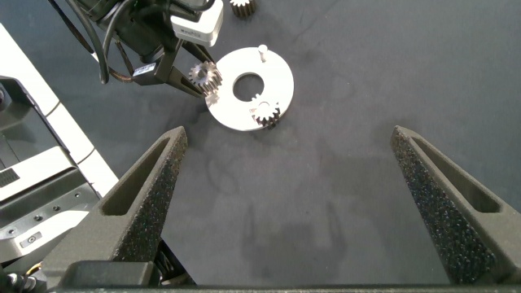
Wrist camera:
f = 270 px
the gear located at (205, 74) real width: 0.044 meters
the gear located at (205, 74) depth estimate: 0.376 meters
